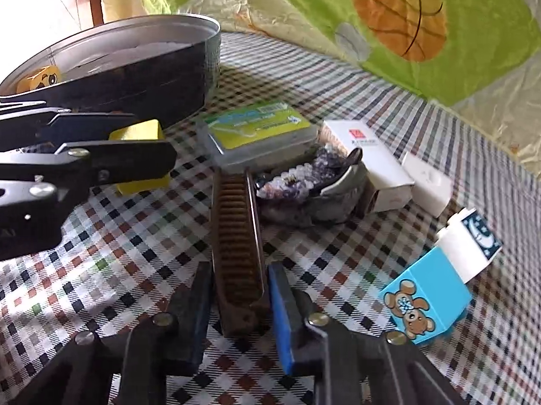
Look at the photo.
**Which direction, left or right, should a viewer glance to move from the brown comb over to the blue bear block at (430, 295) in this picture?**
right

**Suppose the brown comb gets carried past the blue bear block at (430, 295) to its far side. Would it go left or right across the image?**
right

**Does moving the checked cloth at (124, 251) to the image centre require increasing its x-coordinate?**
yes

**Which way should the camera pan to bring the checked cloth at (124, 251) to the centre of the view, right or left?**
left

